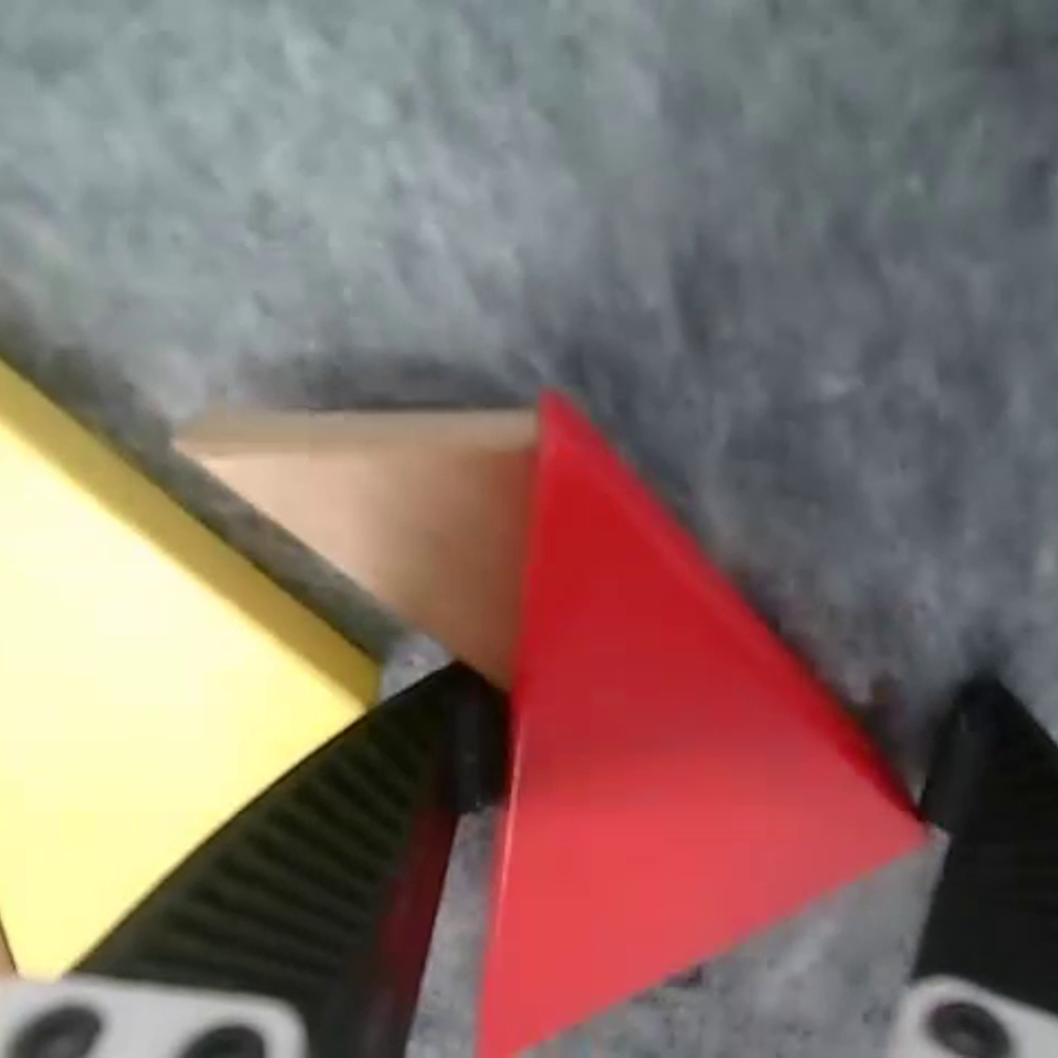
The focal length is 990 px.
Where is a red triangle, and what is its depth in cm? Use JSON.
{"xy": [699, 792], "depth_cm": 11.3}
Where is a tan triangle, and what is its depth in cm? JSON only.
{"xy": [411, 501], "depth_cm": 9.9}
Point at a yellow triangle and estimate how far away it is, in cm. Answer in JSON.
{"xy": [126, 682], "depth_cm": 11.2}
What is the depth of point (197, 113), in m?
0.090
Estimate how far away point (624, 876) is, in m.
0.120
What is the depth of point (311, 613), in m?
0.115
